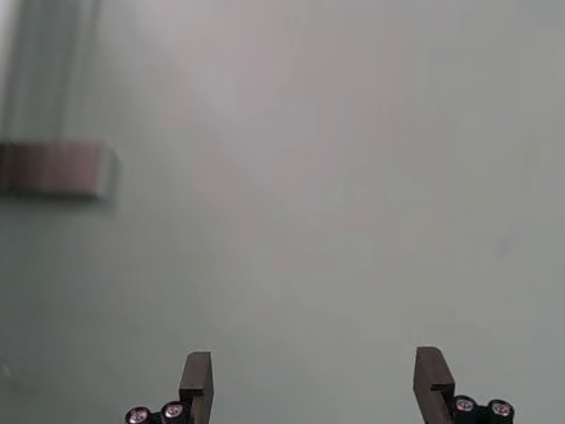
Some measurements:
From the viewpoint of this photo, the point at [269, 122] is 736 millimetres away.
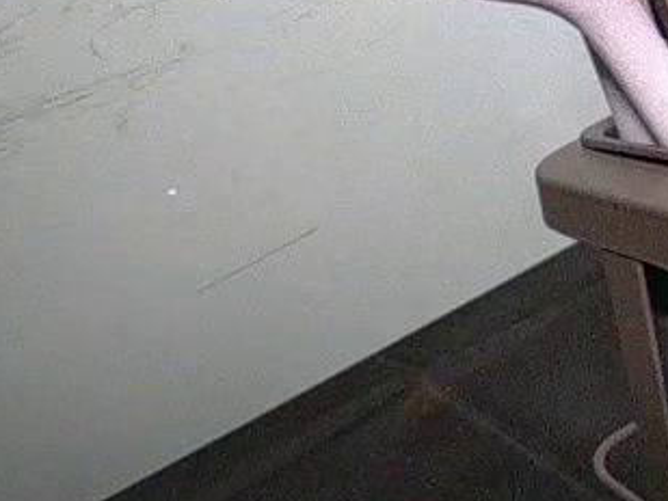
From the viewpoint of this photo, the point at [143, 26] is 650 millimetres away.
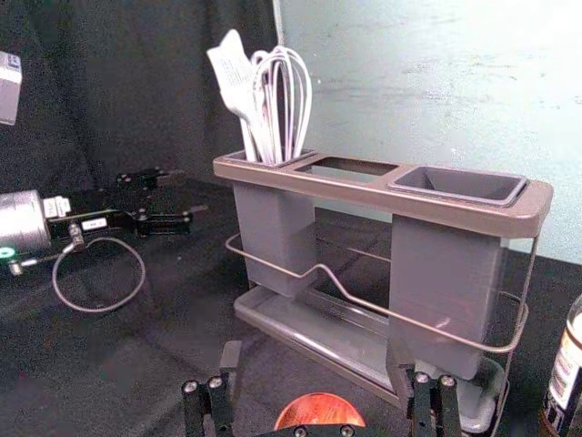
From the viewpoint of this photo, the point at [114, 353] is 329 millimetres away.
